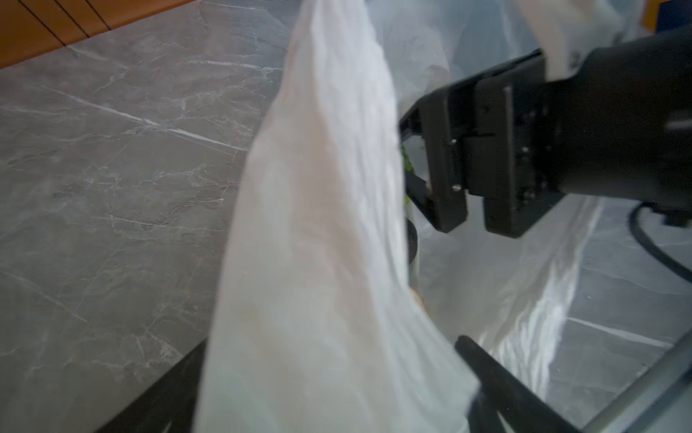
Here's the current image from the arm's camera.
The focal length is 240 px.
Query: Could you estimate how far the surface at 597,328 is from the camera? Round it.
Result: 24 cm
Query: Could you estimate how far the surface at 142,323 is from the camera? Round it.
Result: 24 cm
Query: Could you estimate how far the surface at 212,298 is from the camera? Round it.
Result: 25 cm
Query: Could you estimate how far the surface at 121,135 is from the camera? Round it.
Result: 32 cm
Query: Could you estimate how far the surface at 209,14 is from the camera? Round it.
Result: 40 cm
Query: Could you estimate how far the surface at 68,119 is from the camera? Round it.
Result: 33 cm
